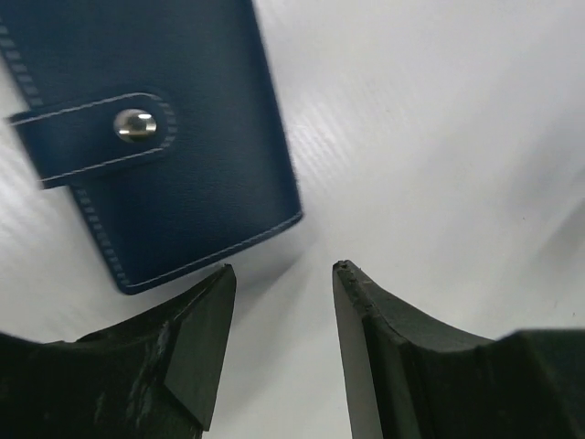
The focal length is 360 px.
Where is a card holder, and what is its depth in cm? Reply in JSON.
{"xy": [153, 118], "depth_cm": 10.4}
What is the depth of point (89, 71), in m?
0.096
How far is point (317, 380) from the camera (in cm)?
19.1
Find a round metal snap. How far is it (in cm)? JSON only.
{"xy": [134, 125], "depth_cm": 10.3}
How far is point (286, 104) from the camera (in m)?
0.142
